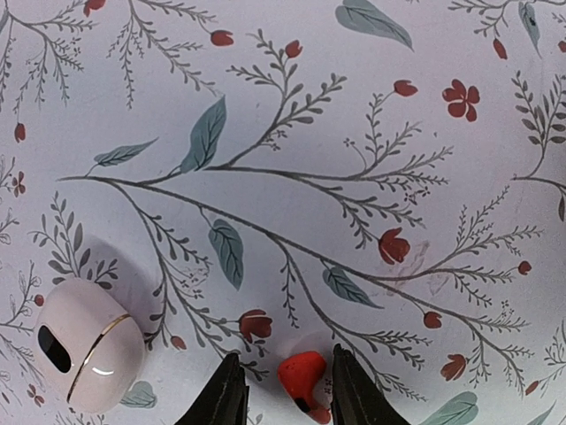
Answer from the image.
Question: Less than 15 cm from the camera: is that where point 227,178 is? Answer yes or no.
Answer: Yes

Question: Less than 4 cm from the camera: is that where point 47,322 is? Answer yes or no.
Answer: No

Question: Less than 3.5 cm from the camera: is that where point 100,314 is? Answer yes or no.
Answer: No

Question: Less than 5.4 cm from the camera: is that where point 373,303 is? Answer yes or no.
Answer: No

Question: Less than 5.4 cm from the camera: is that where point 332,263 is? Answer yes or no.
Answer: No

Question: Less than 18 cm from the camera: is that where point 356,235 is? Answer yes or no.
Answer: Yes

Question: How far off is point 100,314 from point 142,174? No need to be exact.
Answer: 5 cm

